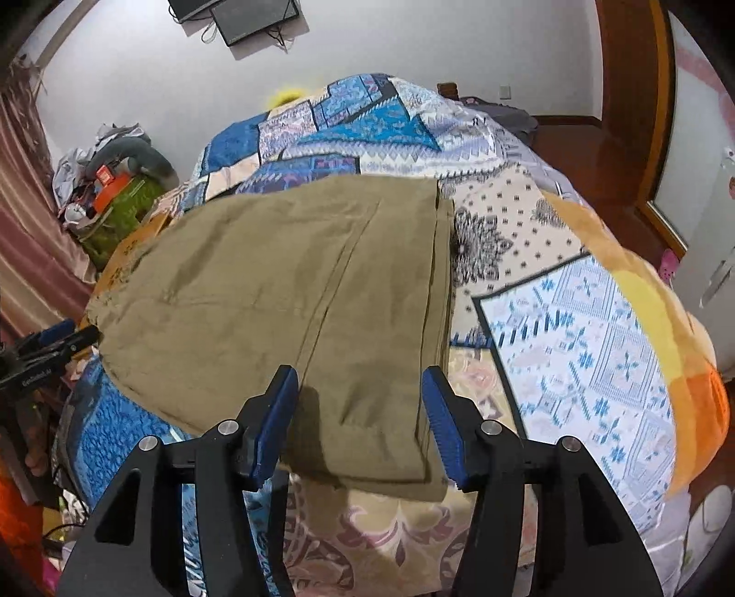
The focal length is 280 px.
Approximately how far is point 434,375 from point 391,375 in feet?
0.147

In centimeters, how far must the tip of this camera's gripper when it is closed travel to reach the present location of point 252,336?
7.3

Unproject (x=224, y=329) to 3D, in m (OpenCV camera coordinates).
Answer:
(-0.084, 0.016, 0.162)

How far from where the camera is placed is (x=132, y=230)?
1.202 m

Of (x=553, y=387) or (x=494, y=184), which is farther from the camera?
(x=494, y=184)

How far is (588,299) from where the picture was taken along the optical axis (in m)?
0.171

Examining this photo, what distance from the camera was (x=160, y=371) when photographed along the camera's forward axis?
0.146m

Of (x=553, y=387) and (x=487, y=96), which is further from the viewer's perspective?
(x=487, y=96)

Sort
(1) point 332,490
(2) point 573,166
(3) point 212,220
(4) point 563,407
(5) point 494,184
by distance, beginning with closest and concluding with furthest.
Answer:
(1) point 332,490 → (4) point 563,407 → (3) point 212,220 → (5) point 494,184 → (2) point 573,166

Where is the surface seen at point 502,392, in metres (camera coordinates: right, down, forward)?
(0.094, 0.058, 0.165)

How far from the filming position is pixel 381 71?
3.733 ft

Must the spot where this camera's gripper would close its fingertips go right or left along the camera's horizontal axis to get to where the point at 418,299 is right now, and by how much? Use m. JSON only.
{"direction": "right", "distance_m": 0.038}

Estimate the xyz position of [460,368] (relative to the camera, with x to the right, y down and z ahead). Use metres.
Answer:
(0.067, 0.042, 0.177)

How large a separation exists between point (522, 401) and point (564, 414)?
33 millimetres

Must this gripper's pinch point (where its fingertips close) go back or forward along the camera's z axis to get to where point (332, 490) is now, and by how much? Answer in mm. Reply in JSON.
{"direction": "back", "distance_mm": 22}

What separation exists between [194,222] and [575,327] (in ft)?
1.144

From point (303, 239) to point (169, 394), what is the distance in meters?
0.146

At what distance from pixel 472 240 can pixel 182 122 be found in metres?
1.776

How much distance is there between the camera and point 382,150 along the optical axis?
40.3cm

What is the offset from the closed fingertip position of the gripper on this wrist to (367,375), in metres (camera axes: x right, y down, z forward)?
(0.003, 0.001, 0.016)

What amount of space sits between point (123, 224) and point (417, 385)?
1779 millimetres

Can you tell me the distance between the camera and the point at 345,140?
41.0 centimetres

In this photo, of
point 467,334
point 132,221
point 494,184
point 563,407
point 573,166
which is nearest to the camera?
point 563,407

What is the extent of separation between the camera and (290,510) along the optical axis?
98 mm

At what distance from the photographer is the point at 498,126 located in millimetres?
408

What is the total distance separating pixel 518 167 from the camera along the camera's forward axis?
0.269 meters
